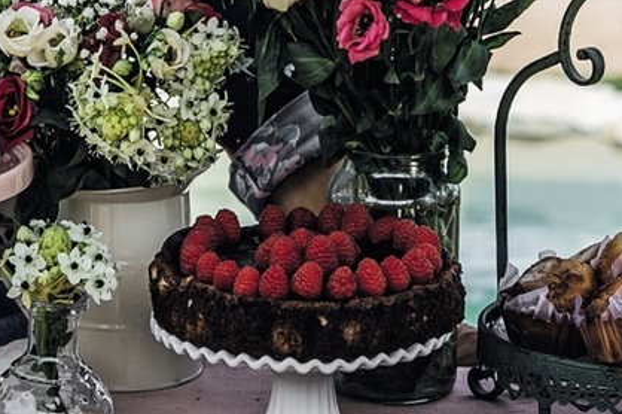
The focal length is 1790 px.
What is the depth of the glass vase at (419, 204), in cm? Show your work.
Edge pixels: (395, 156), (395, 406)
Physical size: about 27.7 cm
Apparent size = 406 - 156 = 250 px
Depth = focal length * physical size / apparent size = 1790 * 27.7 / 250 = 198.3 cm
